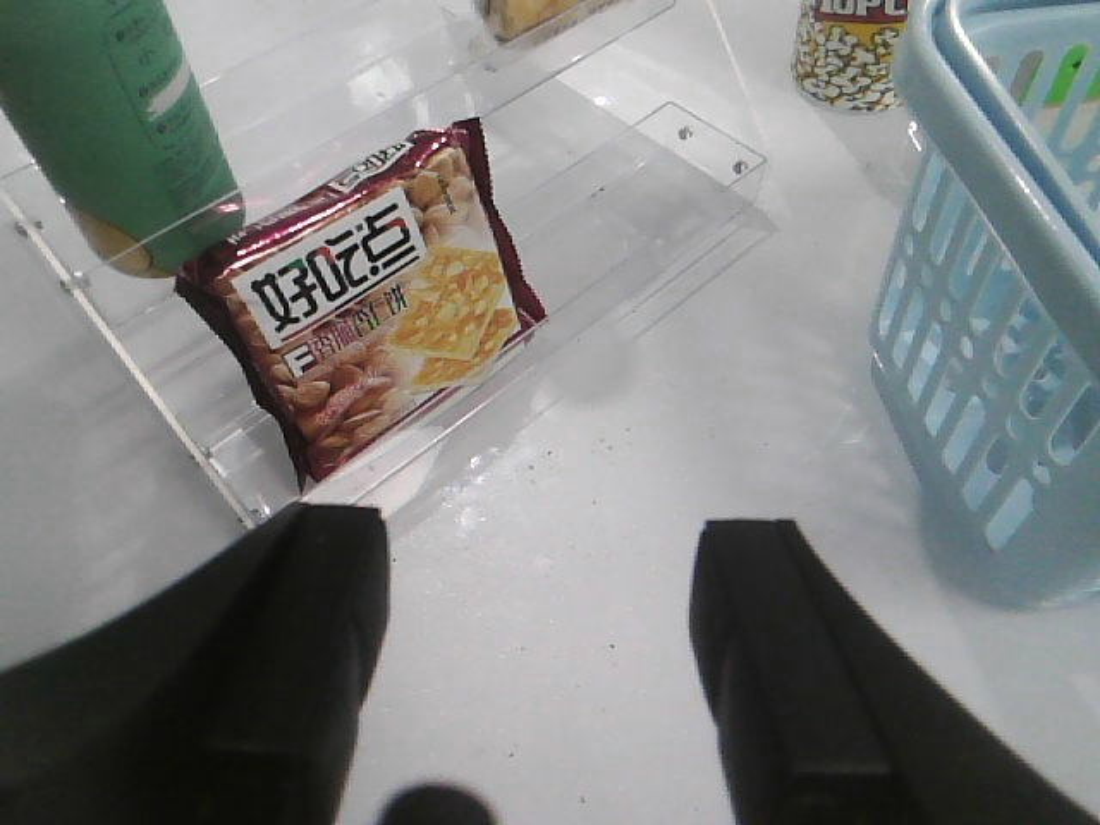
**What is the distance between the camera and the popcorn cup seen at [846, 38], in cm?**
52.8cm.

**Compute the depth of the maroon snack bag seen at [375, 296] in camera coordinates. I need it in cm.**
It's roughly 36.3cm from the lens.

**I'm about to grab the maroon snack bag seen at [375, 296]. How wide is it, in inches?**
About 5.3in.

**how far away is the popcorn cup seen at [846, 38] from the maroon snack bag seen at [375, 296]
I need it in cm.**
About 35.3cm, straight-line.

